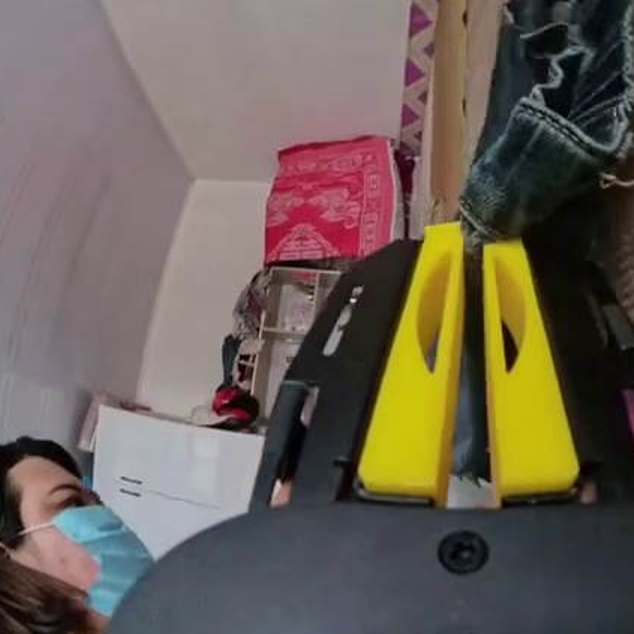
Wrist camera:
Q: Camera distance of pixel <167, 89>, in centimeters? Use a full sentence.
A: From the viewpoint of this photo, pixel <167, 89> is 360.6 cm away.
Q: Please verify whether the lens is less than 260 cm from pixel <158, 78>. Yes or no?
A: no
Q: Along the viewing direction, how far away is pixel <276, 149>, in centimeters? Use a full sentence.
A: From where the picture was taken, pixel <276, 149> is about 413.6 cm away.
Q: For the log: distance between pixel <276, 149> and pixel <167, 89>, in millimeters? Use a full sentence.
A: The estimated distance from pixel <167, 89> to pixel <276, 149> is 1226 mm.
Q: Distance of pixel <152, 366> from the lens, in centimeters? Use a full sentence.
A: Pixel <152, 366> lies at roughly 477.7 cm from the camera.
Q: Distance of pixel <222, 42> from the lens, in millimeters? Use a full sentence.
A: Pixel <222, 42> sits 2924 mm from the camera.
